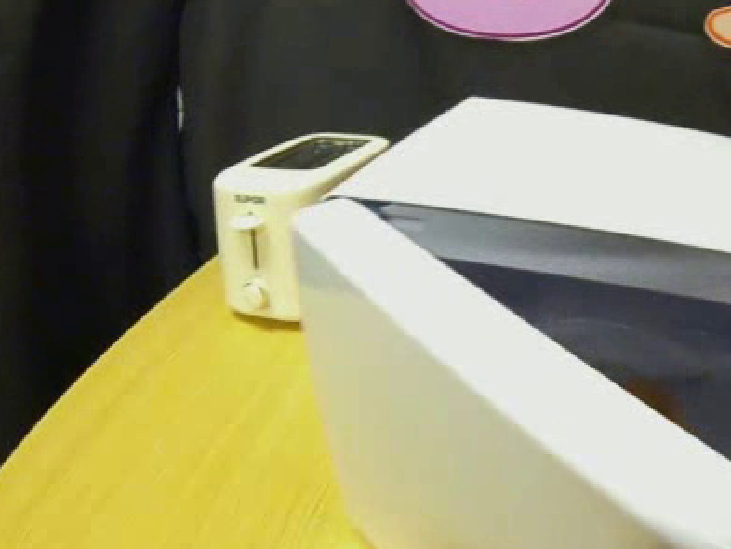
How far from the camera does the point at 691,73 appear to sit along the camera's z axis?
1.903 ft

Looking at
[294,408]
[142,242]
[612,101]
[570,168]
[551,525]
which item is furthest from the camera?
[142,242]

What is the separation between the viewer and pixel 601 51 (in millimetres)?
627

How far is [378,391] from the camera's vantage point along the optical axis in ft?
0.765

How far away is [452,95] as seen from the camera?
29.86 inches

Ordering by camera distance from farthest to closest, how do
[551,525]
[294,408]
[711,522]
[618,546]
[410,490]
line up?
[294,408] > [410,490] > [551,525] > [618,546] > [711,522]

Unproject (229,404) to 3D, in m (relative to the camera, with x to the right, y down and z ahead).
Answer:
(-0.135, 0.128, 0.546)

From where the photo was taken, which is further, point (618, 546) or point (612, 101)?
point (612, 101)

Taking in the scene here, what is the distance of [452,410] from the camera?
0.593 ft

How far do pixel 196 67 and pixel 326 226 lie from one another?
2.387ft

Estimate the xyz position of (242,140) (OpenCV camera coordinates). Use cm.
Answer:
(-20.3, -22.8, 88.8)

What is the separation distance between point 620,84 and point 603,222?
0.493 m

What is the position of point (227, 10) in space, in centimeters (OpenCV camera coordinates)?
(-25.1, -43.7, 80.4)

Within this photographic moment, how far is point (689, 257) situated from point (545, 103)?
0.535 m

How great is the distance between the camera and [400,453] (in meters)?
0.237

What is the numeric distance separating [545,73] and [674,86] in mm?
158

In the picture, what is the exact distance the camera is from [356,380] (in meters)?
0.253

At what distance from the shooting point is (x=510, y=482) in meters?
0.163

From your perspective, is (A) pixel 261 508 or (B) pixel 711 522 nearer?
(B) pixel 711 522

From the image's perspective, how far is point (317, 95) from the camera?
828mm

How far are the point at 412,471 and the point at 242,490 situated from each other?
264mm

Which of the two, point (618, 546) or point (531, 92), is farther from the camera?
point (531, 92)

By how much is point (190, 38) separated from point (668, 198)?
0.805 metres
